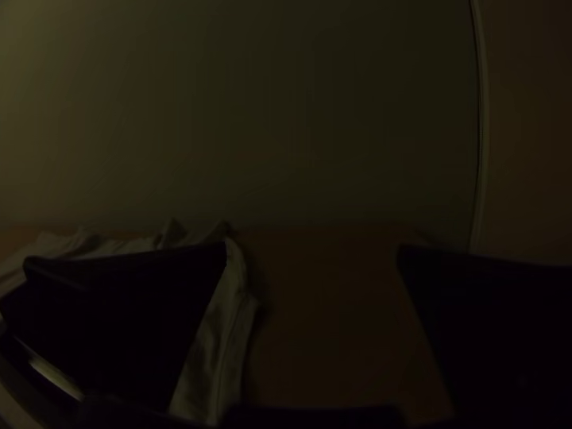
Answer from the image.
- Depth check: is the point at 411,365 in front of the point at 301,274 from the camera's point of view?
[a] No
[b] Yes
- b
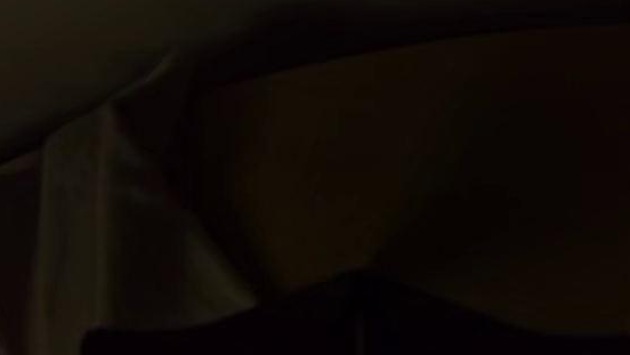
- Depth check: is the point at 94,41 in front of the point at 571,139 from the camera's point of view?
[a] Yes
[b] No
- b
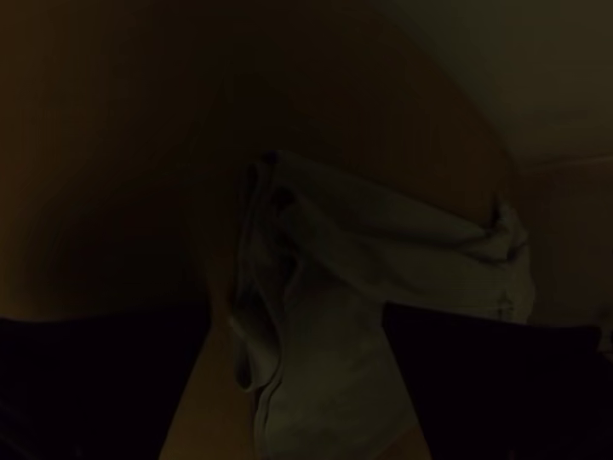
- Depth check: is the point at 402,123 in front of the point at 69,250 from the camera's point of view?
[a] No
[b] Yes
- a
